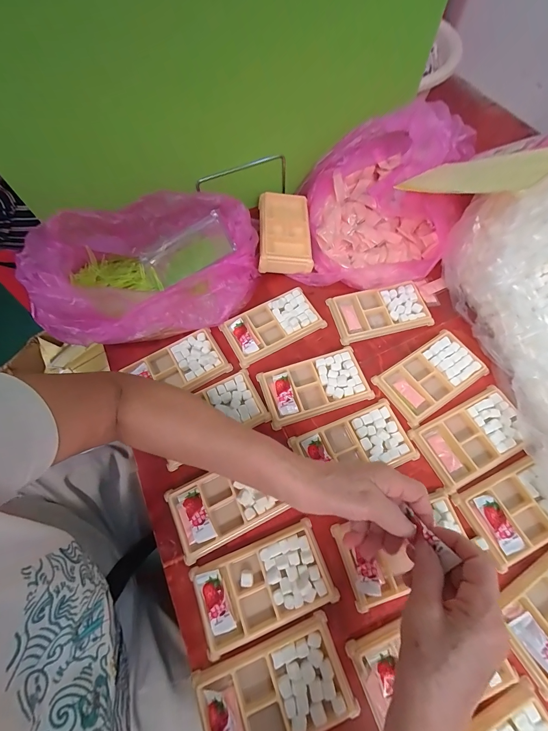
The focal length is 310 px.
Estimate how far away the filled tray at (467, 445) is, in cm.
37.3
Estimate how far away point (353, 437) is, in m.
0.362
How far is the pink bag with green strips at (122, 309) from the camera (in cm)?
43.9
